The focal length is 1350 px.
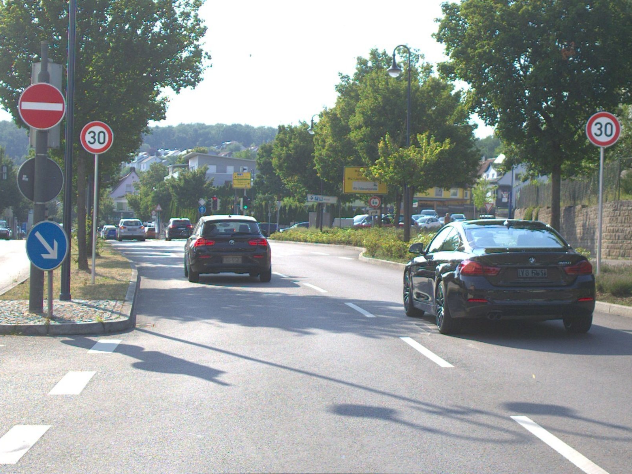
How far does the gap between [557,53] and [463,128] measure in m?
26.2

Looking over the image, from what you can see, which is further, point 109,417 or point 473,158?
point 473,158

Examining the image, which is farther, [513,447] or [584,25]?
[584,25]

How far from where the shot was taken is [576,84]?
2463cm

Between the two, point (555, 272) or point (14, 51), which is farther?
point (14, 51)

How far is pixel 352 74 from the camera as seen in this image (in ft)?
204

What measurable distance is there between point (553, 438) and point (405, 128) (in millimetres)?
42163

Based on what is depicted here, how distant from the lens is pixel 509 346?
1520 centimetres

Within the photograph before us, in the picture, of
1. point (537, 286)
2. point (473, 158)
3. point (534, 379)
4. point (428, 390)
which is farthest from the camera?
point (473, 158)

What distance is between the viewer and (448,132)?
51.5 metres

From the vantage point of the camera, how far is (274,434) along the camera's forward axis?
9.22m

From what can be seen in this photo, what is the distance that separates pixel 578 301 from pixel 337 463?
7803 mm

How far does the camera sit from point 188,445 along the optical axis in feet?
28.5

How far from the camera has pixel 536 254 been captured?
15308 millimetres

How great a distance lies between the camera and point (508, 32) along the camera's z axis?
25.2 meters

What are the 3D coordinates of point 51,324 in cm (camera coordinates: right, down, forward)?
(-311, 103, 1590)

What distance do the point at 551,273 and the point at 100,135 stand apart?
12.0 metres

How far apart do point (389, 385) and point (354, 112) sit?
165 ft

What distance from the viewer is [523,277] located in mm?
15227

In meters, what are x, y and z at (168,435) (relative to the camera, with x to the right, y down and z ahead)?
(-0.99, 1.33, 9.10)

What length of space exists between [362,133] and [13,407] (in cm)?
4224

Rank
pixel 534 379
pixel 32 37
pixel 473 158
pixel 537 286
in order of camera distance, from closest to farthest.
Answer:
1. pixel 534 379
2. pixel 537 286
3. pixel 32 37
4. pixel 473 158

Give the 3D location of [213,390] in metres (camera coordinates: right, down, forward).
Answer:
(-0.85, 1.27, 11.24)
